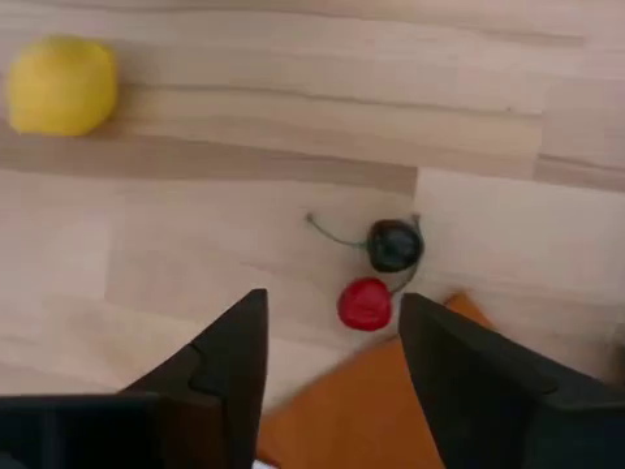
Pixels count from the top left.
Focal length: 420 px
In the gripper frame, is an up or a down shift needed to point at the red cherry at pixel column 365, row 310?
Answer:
down
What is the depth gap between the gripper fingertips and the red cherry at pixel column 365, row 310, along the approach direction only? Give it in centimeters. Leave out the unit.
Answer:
6.8
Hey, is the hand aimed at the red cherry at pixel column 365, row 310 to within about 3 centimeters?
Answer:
no
